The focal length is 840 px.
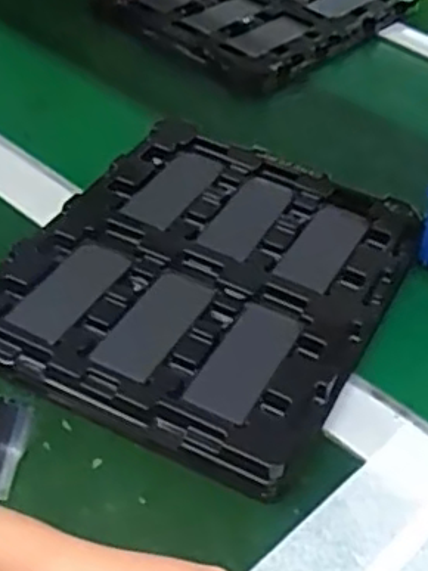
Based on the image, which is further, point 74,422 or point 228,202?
point 228,202

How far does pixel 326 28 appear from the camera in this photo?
2.776ft

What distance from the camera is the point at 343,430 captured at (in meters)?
0.47

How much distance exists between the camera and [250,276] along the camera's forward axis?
539mm

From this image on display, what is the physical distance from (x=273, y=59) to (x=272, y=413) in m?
0.45

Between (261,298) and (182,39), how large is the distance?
1.297 ft

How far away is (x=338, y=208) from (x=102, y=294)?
19.5 centimetres

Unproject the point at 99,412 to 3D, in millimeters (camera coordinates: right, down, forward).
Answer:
(-63, 69, 453)

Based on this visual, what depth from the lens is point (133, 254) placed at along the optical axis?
0.54m

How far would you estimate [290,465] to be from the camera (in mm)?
435

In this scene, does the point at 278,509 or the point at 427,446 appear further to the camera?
the point at 427,446

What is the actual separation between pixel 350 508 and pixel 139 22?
0.58m

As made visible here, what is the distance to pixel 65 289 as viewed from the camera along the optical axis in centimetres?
50.9

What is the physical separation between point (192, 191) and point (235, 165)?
0.169ft

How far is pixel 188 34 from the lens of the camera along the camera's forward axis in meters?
0.83

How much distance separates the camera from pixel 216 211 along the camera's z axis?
0.59 metres

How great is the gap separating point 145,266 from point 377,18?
0.49 metres

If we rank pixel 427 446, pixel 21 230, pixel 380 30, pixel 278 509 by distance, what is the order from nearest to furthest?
pixel 278 509, pixel 427 446, pixel 21 230, pixel 380 30

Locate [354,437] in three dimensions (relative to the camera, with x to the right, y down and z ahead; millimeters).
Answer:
(80, 86, 472)

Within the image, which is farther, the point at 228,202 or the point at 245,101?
the point at 245,101

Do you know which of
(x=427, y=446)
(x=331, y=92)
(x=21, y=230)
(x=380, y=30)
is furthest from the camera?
(x=380, y=30)

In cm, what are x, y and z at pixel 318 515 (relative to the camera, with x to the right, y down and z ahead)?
(5.4, 12.0, 43.1)

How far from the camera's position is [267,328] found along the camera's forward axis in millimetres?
507
